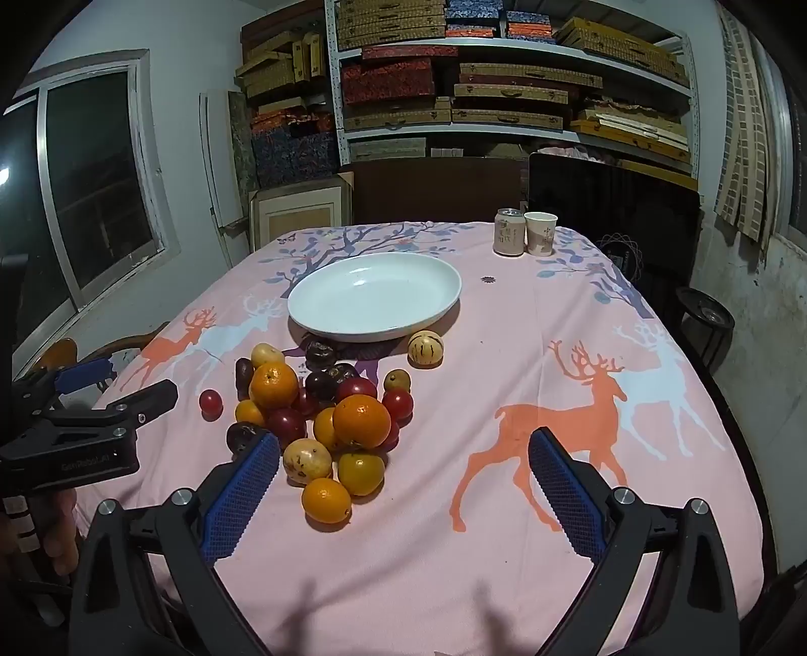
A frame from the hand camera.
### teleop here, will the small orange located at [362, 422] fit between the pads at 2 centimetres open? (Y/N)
N

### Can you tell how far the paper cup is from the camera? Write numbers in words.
fifty-five centimetres

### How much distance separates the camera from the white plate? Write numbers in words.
forty-eight centimetres

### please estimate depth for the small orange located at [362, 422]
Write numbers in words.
twenty-two centimetres

